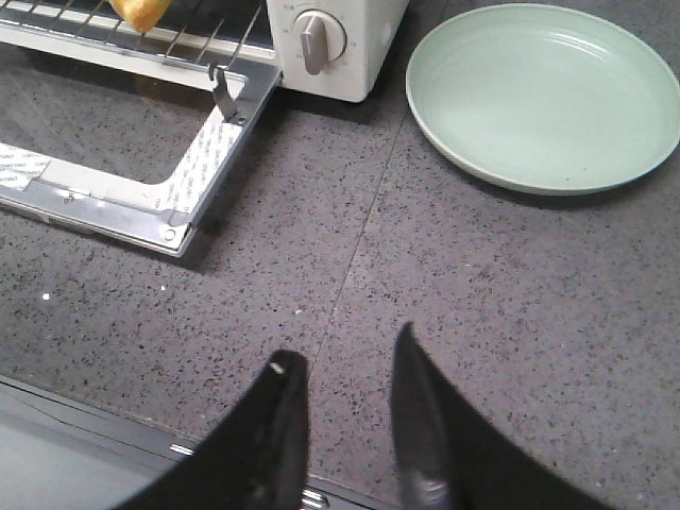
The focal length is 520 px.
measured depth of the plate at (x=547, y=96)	41 centimetres
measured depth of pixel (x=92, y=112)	42 centimetres
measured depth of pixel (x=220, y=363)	31 centimetres
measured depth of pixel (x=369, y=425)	28 centimetres
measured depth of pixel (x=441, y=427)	9 centimetres
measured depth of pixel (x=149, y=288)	33 centimetres
